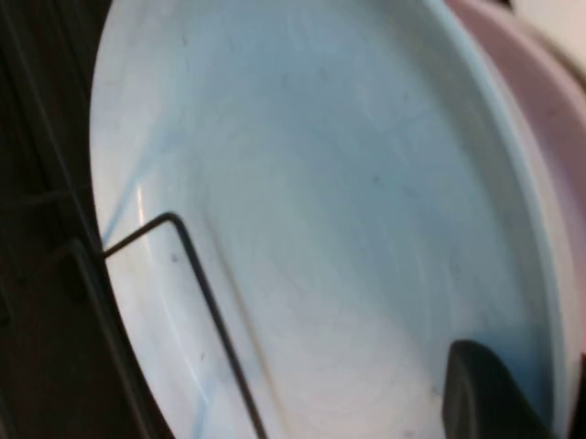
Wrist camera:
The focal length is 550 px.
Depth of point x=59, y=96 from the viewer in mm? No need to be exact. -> Maybe 263 mm.
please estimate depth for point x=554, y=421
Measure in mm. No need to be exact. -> Its depth is about 104 mm.
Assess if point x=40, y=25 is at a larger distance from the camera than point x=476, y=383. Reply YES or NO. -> YES
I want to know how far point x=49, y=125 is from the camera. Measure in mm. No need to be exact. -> Its depth is about 256 mm.
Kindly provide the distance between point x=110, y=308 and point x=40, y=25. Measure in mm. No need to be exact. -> Somewhere around 140 mm.
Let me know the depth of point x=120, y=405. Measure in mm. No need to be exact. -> 245 mm from the camera.
